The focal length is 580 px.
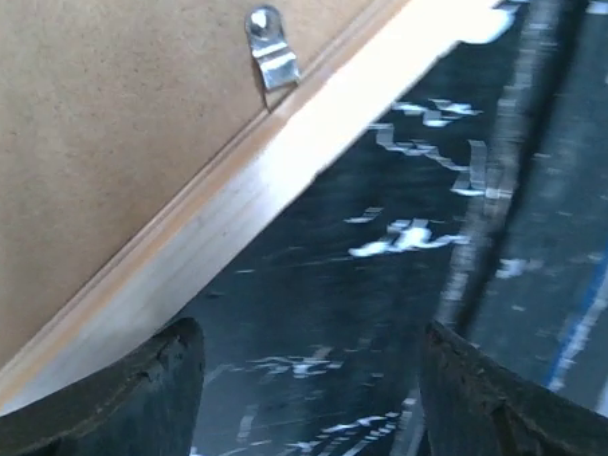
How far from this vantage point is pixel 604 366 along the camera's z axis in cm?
30.1

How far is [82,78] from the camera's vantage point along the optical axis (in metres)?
0.11

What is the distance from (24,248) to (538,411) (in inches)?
4.05

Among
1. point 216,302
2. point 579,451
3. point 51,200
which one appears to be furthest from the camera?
point 216,302

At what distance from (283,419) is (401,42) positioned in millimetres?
125

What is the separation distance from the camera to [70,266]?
12.8 cm

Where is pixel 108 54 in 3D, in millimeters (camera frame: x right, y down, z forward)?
(-37, -33, 112)

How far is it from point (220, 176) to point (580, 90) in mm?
127

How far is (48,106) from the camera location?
111 mm

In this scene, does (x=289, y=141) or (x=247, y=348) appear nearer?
(x=289, y=141)

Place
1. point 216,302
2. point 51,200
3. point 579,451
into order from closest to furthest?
point 579,451 < point 51,200 < point 216,302

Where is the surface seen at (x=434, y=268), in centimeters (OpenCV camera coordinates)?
(4.4, 1.4, 19.4)

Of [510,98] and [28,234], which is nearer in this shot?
[28,234]

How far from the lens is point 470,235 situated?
0.20 meters

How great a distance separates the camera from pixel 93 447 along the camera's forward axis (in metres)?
0.08

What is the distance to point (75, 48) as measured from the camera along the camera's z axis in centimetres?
10.8

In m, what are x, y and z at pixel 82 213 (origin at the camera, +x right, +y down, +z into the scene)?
(-0.047, -0.003, 0.124)

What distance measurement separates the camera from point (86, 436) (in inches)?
2.94

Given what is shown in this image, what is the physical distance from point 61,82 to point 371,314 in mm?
118

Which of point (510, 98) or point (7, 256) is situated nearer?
point (7, 256)

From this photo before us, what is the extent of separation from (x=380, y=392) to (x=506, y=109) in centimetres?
11.0

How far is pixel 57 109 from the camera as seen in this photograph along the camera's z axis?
112 millimetres

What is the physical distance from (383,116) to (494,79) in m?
0.04
